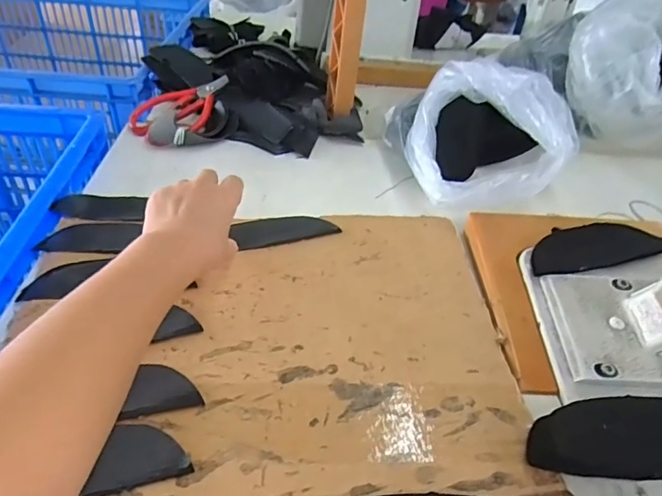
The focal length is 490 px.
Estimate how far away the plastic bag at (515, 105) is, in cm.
53.9
